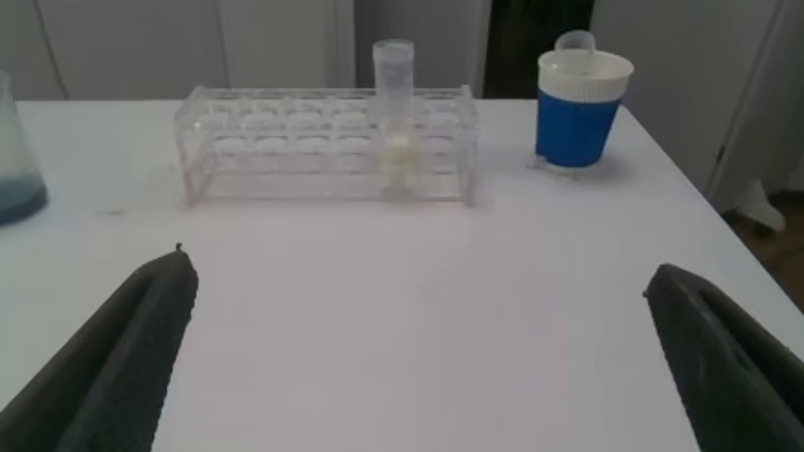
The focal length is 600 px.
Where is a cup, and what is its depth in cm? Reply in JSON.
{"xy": [586, 74], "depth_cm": 49.8}
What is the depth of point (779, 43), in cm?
139.6
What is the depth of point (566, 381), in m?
0.338
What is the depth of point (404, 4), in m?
1.226
